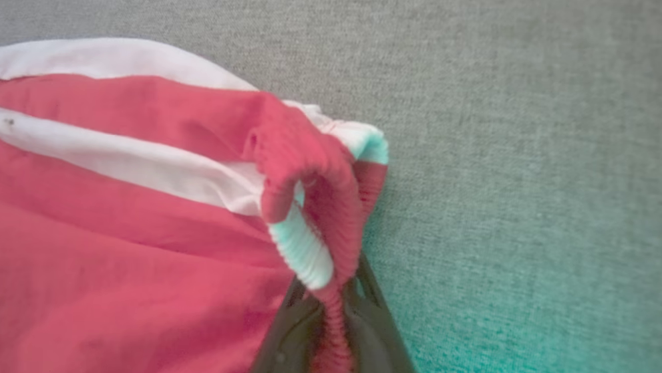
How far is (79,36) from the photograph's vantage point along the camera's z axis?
6.72 inches

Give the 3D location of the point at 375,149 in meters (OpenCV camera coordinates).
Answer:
(0.012, -0.010, 0.093)

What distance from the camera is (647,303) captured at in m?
0.078

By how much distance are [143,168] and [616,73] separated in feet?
0.485

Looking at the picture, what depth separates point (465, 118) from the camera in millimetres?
104

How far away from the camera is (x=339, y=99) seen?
0.118m

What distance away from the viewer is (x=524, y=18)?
0.110m

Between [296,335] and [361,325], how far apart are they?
0.046 feet

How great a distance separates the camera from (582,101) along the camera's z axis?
0.097 meters

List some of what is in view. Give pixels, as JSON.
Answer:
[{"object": "thick waistband", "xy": [328, 190]}]

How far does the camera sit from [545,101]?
0.100 m

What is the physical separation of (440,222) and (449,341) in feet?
0.111

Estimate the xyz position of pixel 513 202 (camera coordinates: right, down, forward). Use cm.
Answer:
(5.2, 0.5, 9.3)

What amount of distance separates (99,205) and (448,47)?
13.0 centimetres

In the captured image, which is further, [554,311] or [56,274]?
[56,274]

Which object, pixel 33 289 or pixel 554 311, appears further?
pixel 33 289

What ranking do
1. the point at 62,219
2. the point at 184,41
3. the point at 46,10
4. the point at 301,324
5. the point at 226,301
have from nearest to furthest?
the point at 301,324
the point at 226,301
the point at 62,219
the point at 184,41
the point at 46,10

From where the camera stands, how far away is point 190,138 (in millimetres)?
105
